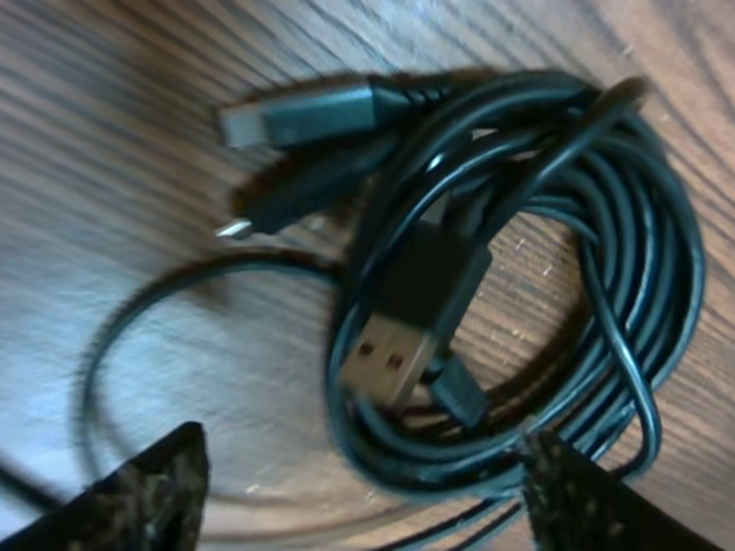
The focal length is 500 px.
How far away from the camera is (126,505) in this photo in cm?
6.5

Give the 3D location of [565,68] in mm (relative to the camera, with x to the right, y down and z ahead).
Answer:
(45, -47, 112)

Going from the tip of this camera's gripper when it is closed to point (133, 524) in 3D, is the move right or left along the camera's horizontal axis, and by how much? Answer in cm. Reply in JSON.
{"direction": "left", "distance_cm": 3.2}

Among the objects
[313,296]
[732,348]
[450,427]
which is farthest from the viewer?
[732,348]

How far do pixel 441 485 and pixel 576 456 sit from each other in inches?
2.95

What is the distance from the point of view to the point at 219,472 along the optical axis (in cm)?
13.5

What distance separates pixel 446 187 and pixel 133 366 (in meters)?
0.082

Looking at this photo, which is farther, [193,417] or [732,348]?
[732,348]

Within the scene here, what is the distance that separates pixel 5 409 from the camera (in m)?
0.113

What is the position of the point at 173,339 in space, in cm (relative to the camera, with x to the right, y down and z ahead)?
(-4.5, 1.5, 11.6)

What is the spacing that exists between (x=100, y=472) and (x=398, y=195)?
0.335 feet

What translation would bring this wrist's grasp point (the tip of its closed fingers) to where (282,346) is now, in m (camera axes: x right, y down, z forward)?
(-0.021, -0.016, 0.029)

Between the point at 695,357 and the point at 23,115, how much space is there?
0.196 m

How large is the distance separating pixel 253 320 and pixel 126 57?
0.198ft

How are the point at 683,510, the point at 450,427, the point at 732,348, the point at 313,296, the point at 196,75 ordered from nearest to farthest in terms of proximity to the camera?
the point at 196,75 < the point at 313,296 < the point at 450,427 < the point at 732,348 < the point at 683,510

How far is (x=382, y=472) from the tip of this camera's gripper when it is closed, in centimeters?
4.7

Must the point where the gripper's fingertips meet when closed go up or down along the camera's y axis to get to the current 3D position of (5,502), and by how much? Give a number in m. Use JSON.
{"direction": "down", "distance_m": 0.022}

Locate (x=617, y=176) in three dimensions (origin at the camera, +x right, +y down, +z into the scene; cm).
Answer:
(5.9, -2.3, 11.6)

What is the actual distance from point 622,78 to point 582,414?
0.308 feet

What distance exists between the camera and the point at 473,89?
0.105 metres

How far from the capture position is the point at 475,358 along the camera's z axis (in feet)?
0.462

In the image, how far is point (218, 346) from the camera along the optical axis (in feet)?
0.392

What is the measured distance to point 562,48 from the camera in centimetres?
11.0

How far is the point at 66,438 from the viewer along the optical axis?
12.0cm

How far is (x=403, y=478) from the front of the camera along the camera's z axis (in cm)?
14.0

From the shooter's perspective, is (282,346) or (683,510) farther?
(683,510)
